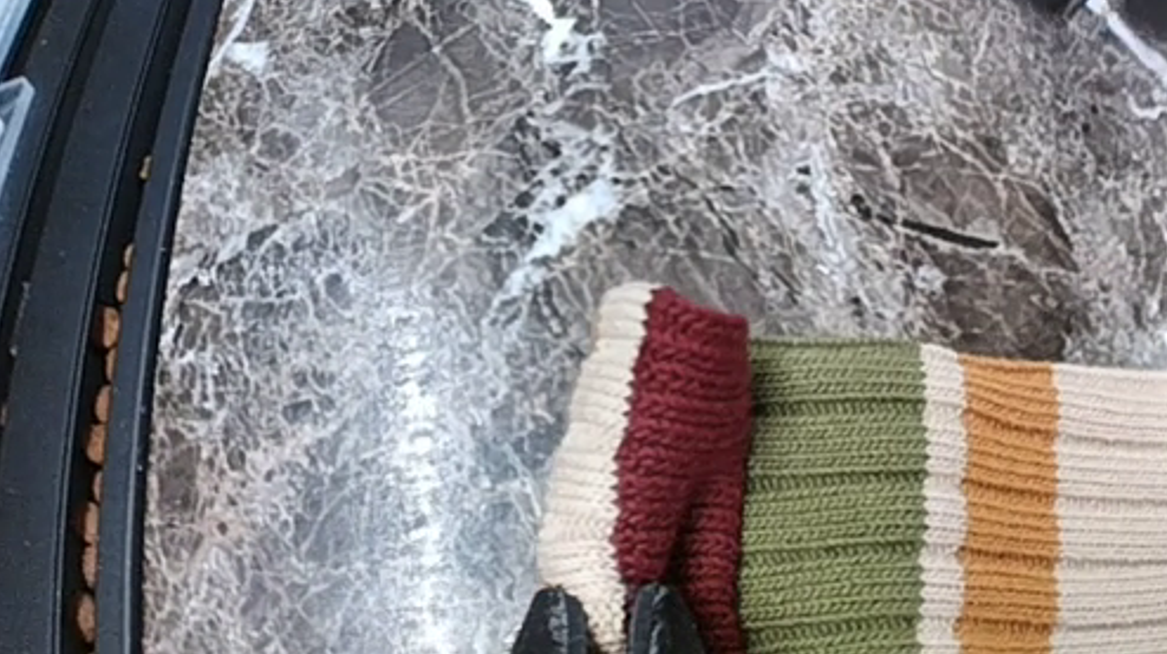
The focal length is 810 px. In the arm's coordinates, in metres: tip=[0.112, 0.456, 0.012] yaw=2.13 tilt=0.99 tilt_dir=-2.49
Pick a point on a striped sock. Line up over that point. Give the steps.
Striped sock: pixel (972, 565)
Spot straight below the gripper: (609, 622)
Gap right in the picture ≈ 0.048 m
Gap up in the picture ≈ 0.003 m
Picture right, in the arm's axes = (cos(yaw), sin(yaw)) = (cos(2.13), sin(2.13)) = (-0.531, 0.848)
Picture up, in the arm's axes = (-sin(yaw), cos(yaw)) = (-0.848, -0.531)
Move = gap right × picture right + gap up × picture up = 0.048 × (-0.531, 0.848) + 0.003 × (-0.848, -0.531) = (-0.028, 0.039) m
Target = tip + move = (0.112, 0.456) + (-0.028, 0.039) = (0.084, 0.495) m
Length of the move = √((-0.028)² + 0.039²) = 0.048 m
Lined up already (within 0.02 m)? 0.048 ≥ 0.02, so no
